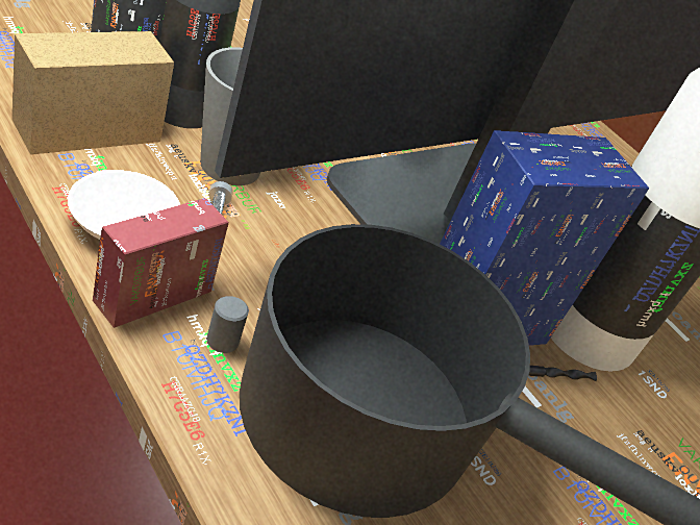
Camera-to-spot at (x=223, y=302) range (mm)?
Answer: The spot at (x=223, y=302) sits about 552 millimetres away.
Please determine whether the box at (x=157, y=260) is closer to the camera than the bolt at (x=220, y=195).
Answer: Yes
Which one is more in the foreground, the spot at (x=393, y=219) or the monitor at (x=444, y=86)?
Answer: The monitor at (x=444, y=86) sits closer.
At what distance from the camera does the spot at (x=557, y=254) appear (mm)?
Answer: 586 millimetres, roughly.
